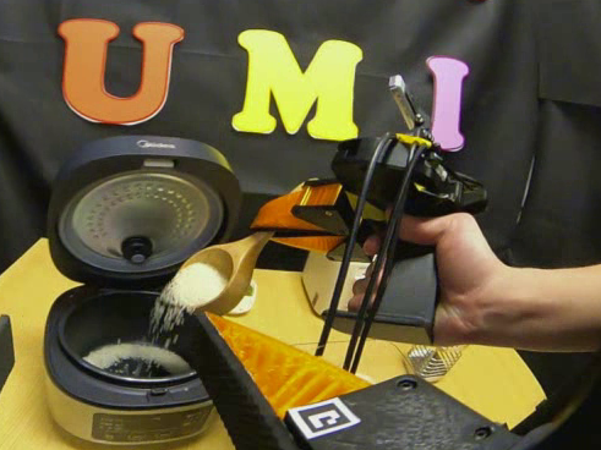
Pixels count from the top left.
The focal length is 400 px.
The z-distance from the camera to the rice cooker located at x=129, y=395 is 0.332 metres.
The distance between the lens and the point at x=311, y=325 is 0.756 metres.
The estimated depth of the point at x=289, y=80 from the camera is 0.943 metres.
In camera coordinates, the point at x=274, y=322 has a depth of 0.742 metres.
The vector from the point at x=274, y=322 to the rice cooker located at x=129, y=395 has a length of 0.424 metres.
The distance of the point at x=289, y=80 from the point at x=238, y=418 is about 0.961 metres.
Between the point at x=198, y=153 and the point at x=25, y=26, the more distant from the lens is the point at x=25, y=26.
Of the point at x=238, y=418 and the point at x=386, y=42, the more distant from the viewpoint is the point at x=386, y=42.
